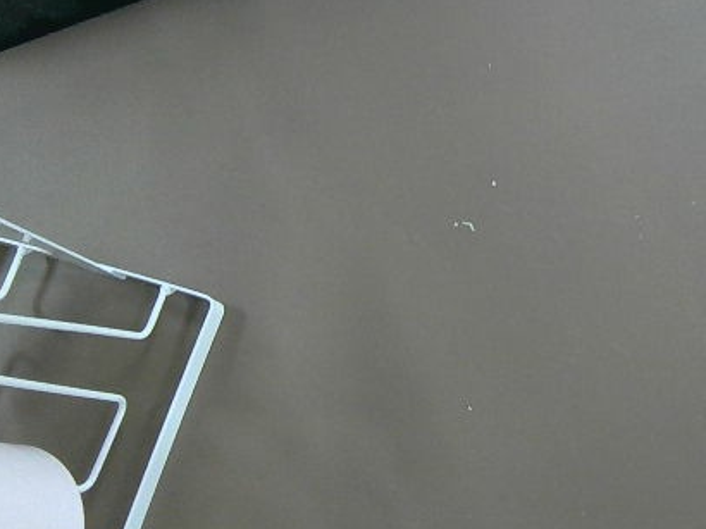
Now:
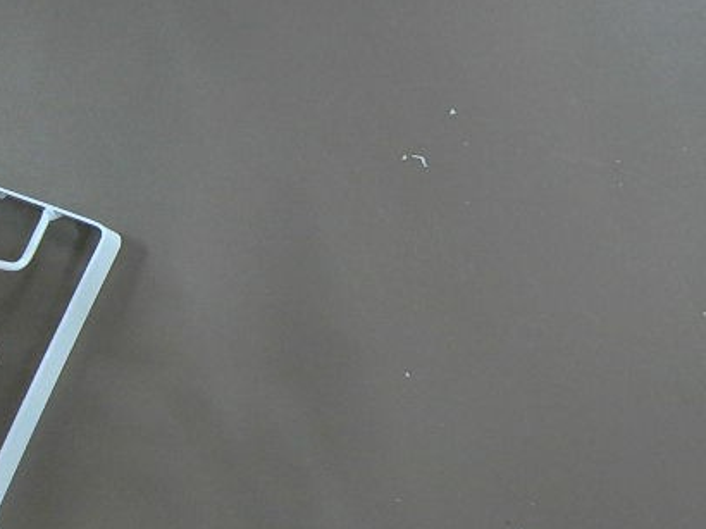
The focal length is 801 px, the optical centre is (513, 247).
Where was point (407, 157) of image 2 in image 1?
[457, 224]
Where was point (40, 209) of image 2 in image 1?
[157, 286]
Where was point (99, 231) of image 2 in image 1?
[206, 302]
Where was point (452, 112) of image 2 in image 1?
[493, 184]
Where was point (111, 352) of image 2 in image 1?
[222, 403]
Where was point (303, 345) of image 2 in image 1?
[381, 388]
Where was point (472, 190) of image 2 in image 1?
[515, 248]
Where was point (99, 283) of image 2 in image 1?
[208, 346]
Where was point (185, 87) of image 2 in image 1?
[269, 176]
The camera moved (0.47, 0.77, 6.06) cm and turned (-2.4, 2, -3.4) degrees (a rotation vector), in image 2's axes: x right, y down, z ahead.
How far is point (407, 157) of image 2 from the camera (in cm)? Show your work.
Same point in image 1: (457, 224)
Lens distortion: small
Corrected for the turn = (457, 224) rotated by (2.4, -2, 3.4) degrees = (431, 186)
Shift in y = 186 − 157 = 29 px
Pixels from centre = 186 − 247 = -61 px
Depth = (focal length × move down − pixels from centre × move ahead) / shift = (801 × 0.77 − (-61) × 6.06) / 29 = (616.77 − (-369.66)) / 29 = 986.43 / 29 = 34.0 cm
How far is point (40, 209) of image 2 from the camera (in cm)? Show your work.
Same point in image 1: (157, 286)
Lens distortion: small
Corrected for the turn = (157, 286) rotated by (2.4, -2, 3.4) degrees = (122, 230)
Shift in x = 122 − 40 = 82 px
Pixels from centre = 122 − 513 = -391 px
Depth = (focal length × move right − pixels from centre × move ahead) / shift = (801 × 0.47 − (-391) × 6.06) / 82 = (376.47 − (-2369.46)) / 82 = 2745.93 / 82 = 33.5 cm
